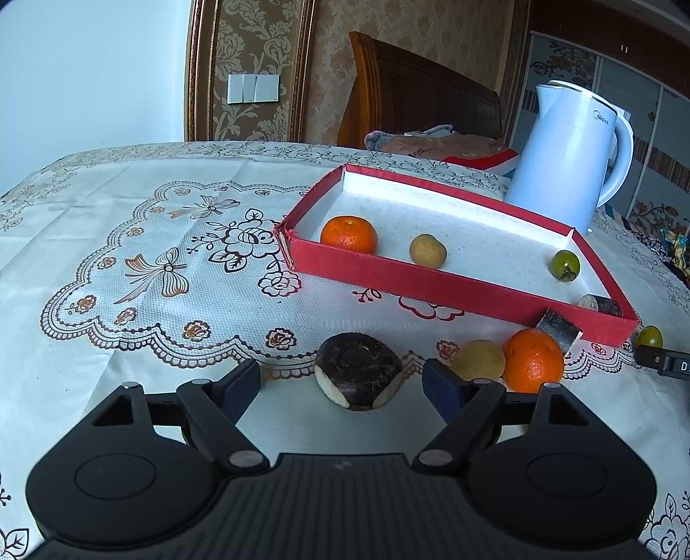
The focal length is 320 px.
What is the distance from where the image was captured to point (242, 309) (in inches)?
7.93

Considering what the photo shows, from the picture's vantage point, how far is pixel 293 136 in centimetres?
99.8

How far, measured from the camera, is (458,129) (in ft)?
5.389

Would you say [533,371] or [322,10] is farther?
[322,10]

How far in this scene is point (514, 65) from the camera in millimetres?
2109

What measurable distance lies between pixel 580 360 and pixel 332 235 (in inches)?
8.76

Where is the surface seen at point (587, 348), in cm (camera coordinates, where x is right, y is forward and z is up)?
(20.9, 21.2, -5.2)

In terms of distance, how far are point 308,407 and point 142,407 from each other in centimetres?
9.2

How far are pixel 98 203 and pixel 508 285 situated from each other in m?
0.461

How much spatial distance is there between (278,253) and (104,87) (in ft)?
2.591

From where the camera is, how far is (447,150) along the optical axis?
45.47 inches

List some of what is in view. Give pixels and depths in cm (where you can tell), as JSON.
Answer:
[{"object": "tabletop", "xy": [129, 345], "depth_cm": 16.1}, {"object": "dark purple water chestnut", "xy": [356, 370]}]

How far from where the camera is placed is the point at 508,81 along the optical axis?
2.162 metres

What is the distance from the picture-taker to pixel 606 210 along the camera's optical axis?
58.44 inches

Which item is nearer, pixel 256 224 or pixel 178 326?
pixel 178 326

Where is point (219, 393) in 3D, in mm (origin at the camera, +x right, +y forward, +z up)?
(-40, 98, -36)

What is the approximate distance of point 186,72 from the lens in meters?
0.625

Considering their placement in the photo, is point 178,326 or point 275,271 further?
point 275,271
